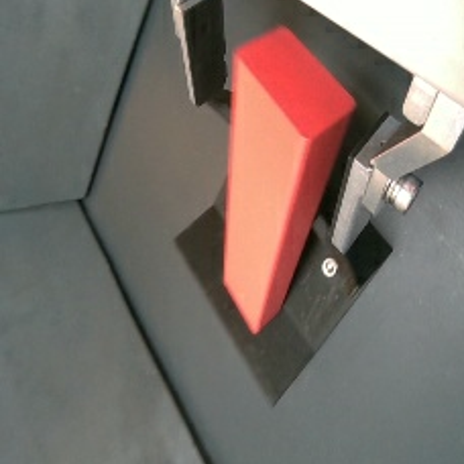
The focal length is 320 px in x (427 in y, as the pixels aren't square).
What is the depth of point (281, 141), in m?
0.112
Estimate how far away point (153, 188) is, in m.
0.319
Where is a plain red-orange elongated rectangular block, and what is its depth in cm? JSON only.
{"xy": [290, 117], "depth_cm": 10.5}
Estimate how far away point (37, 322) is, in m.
0.340
